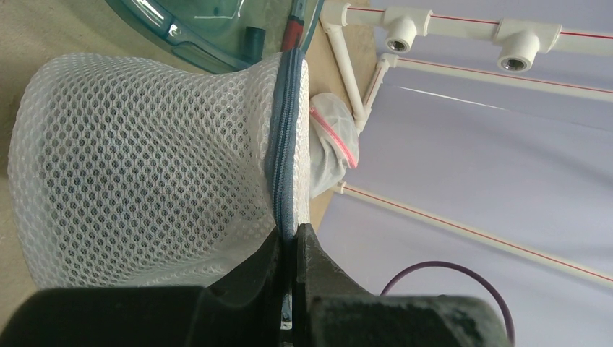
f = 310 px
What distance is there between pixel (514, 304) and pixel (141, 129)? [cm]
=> 85.4
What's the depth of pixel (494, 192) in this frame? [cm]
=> 80.2
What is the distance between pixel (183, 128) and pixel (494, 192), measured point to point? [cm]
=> 85.2
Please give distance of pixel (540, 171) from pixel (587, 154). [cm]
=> 11.6
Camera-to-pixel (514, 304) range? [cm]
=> 71.3
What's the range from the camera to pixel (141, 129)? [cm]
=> 14.2
